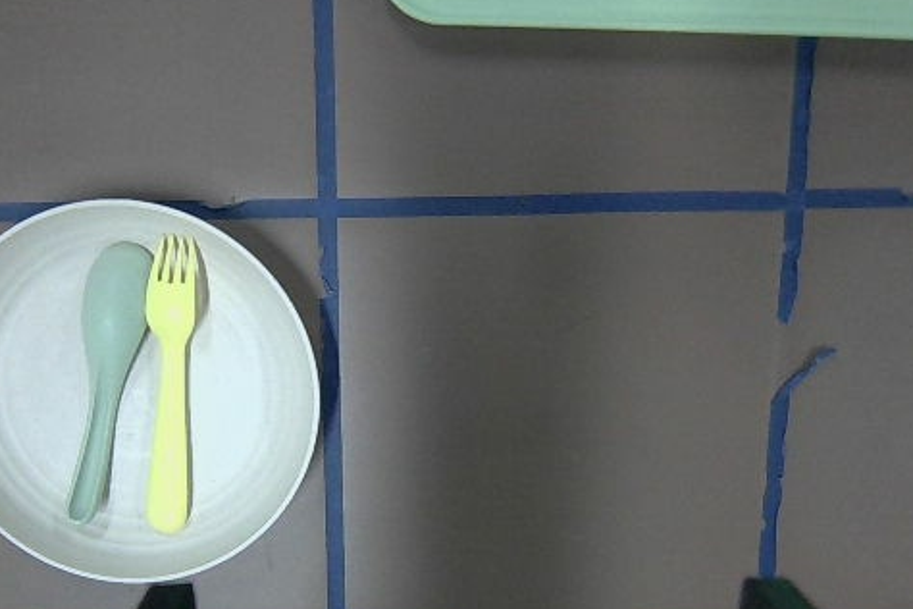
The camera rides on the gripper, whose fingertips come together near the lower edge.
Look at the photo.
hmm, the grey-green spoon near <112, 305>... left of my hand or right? Left.
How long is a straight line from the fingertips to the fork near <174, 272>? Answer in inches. ~13.3 inches.
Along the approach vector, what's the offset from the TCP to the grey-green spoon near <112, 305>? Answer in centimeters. ~30.7 centimeters.
